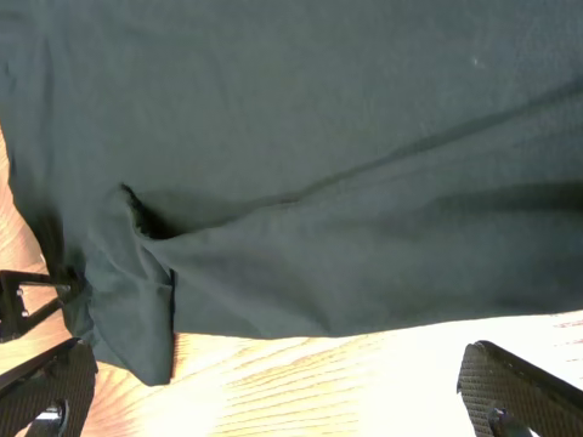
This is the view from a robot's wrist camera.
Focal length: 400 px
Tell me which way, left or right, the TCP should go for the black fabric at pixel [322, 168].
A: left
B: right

B

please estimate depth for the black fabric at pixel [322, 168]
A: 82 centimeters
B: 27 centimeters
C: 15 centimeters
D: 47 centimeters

B

